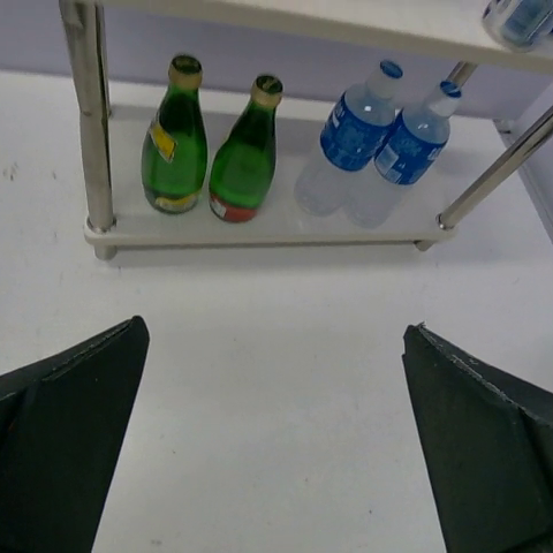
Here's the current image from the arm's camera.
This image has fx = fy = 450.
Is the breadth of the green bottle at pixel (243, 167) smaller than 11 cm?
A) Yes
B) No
A)
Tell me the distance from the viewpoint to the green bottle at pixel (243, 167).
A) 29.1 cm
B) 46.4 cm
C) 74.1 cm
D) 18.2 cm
B)
